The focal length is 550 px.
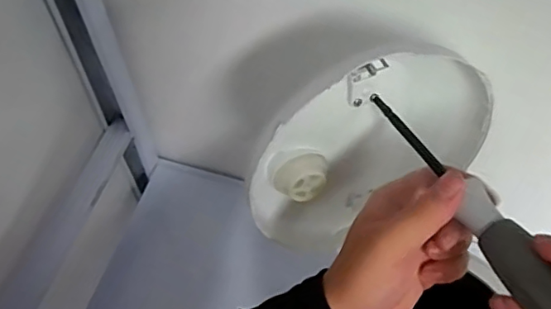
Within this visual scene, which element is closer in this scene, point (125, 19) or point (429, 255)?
point (429, 255)

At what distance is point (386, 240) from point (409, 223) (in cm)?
1.7

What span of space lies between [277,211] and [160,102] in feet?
0.905

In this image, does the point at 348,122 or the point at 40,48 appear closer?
the point at 348,122

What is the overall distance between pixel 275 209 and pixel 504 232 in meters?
0.204

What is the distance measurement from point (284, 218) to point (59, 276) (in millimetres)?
307

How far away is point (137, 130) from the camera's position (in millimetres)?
711

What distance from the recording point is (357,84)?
0.389 m

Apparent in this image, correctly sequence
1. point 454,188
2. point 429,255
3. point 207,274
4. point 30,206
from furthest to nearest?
1. point 207,274
2. point 30,206
3. point 429,255
4. point 454,188

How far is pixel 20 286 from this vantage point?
60.1 cm

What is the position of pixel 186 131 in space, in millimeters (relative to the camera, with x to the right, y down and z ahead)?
(-118, -30, 721)

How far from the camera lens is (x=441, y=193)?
317 millimetres

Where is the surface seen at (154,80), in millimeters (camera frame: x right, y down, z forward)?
(-142, -87, 638)

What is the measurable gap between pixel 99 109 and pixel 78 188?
99mm

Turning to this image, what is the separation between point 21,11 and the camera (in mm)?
505

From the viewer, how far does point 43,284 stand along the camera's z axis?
61.4 cm

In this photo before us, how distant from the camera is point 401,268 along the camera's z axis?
1.072 ft

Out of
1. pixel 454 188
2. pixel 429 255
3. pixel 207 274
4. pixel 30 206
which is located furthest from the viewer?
pixel 207 274

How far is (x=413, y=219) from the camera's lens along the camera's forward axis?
32.0 centimetres

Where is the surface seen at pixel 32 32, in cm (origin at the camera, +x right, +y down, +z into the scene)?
(-24.0, -12.1, 53.9)

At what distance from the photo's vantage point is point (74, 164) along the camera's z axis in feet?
2.225

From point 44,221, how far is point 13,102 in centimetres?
16.6

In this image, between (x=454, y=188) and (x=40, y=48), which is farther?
(x=40, y=48)
